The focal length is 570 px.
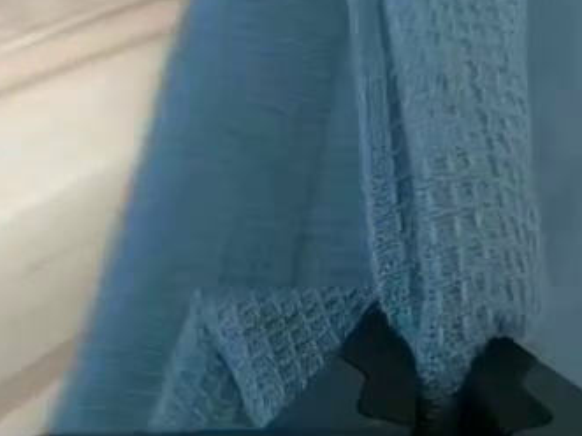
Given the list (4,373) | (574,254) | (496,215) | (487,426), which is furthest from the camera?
(574,254)

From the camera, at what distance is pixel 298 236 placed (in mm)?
183

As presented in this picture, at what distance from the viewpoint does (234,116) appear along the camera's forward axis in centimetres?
18.9

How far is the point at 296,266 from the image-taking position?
0.592ft

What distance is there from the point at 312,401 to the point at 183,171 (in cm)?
12.8

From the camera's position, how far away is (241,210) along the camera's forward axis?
0.596 feet

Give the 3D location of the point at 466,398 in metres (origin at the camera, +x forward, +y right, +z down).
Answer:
(0.070, 0.022, 0.023)

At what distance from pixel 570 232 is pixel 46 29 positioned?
0.640ft

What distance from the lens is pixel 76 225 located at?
0.565ft

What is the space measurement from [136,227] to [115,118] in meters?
0.035

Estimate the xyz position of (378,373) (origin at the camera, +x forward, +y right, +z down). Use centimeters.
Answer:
(7.0, 1.1, 1.9)

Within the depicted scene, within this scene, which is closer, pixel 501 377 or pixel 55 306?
pixel 501 377

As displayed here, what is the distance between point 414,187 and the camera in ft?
0.332

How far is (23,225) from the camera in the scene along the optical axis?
169 mm

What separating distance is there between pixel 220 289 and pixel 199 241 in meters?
0.016

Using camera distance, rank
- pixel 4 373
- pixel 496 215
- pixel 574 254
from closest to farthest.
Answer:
1. pixel 496 215
2. pixel 4 373
3. pixel 574 254

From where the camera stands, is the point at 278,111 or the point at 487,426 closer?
the point at 487,426

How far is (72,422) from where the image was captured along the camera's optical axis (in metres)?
0.158

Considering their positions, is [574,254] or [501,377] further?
[574,254]

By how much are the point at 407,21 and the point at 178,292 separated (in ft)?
0.330

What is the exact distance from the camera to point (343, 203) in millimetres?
187

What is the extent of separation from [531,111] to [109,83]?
15.7 cm

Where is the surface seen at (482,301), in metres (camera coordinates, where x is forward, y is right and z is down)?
(0.087, 0.030, 0.013)
